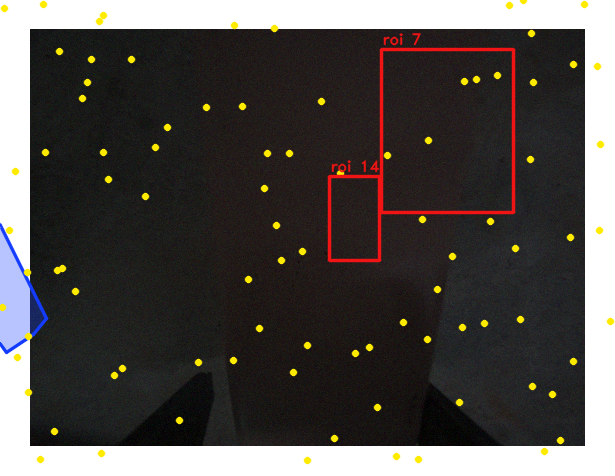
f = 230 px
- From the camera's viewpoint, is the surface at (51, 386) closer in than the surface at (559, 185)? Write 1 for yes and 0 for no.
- 0
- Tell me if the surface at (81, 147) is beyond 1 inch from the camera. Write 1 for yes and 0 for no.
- 1
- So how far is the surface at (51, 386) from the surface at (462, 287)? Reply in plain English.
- Looks like 7.9 inches.
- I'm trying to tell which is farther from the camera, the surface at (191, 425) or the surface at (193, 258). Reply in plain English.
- The more distant is the surface at (193, 258).
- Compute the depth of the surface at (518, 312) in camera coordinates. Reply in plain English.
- Somewhere near 3.9 inches.
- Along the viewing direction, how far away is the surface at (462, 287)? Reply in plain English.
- Around 3.8 inches.
